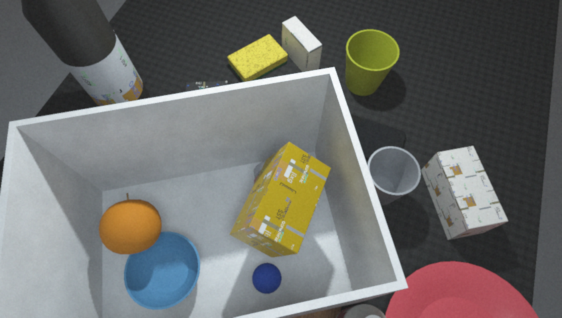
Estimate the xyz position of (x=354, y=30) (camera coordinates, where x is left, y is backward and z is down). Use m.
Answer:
(-0.153, -0.757, -0.270)

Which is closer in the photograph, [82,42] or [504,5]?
[82,42]

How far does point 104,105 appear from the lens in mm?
614

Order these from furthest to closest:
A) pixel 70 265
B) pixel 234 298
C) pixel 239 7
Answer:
pixel 239 7 → pixel 234 298 → pixel 70 265

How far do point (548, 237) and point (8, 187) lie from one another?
5.145 feet

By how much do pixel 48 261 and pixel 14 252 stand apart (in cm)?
5.9

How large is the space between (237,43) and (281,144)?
28.1cm

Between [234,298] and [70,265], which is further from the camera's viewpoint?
[234,298]

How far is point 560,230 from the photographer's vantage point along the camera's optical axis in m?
1.309

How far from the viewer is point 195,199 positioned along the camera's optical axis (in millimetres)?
598

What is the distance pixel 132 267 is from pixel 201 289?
0.104m

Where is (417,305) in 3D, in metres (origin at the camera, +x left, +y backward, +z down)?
(-0.198, -0.525, 0.212)

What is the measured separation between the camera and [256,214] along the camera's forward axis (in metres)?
0.408

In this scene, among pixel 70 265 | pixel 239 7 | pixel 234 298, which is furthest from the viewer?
pixel 239 7

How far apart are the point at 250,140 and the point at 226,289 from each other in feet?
0.741

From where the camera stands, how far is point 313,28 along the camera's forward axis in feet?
2.490

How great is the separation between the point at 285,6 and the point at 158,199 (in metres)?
0.490

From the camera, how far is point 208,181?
611mm

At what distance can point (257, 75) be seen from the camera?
0.690 meters

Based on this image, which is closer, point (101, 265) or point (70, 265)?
point (70, 265)

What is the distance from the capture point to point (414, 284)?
20.83 inches

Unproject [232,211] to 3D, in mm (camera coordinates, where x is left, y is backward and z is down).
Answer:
(79, -590, 85)

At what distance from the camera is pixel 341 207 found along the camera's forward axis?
19.99 inches
